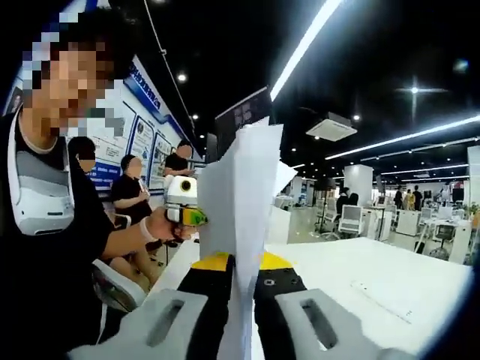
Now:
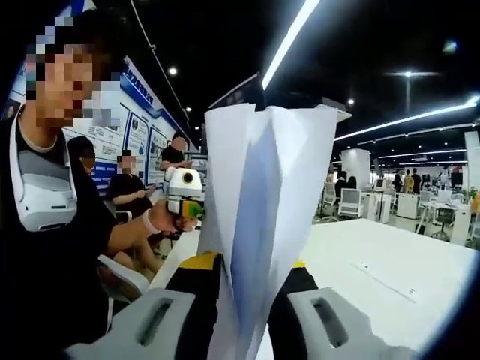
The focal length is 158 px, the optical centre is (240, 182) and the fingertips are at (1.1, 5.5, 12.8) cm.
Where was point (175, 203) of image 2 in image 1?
[174, 211]
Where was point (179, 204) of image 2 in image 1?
[179, 212]
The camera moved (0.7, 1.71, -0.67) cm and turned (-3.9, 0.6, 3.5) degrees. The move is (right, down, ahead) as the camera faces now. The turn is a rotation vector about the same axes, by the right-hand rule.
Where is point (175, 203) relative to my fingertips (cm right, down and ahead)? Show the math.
Same point in image 1: (174, 211)
Lens distortion: small
With the camera's turn undone = (174, 211) rotated by (3.9, -0.6, -3.5) degrees = (174, 204)
Shift in x = 174 - 175 = -1 px, too small to triangulate
Estimated depth: about 29.6 cm
Right of the camera: about -13.2 cm
Down from the camera: about 4.3 cm
Offset = (right, down, depth) - fingertips = (-13.2, 4.3, 29.6) - (1.1, 5.5, 12.8) = (-14.3, -1.2, 16.8) cm
Would the fingertips close on that exact spot? no
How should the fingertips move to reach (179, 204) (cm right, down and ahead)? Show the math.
Same point in image 1: (179, 212)
Lens distortion: small
With the camera's turn undone = (179, 212) rotated by (3.9, -0.6, -3.5) degrees = (179, 205)
Shift in y = 205 - 204 = 1 px, too small to triangulate
Estimated depth: about 29.3 cm
Right of the camera: about -12.1 cm
Down from the camera: about 4.4 cm
Offset = (right, down, depth) - fingertips = (-12.1, 4.4, 29.3) - (1.1, 5.5, 12.8) = (-13.2, -1.1, 16.5) cm
Would the fingertips close on that exact spot? no
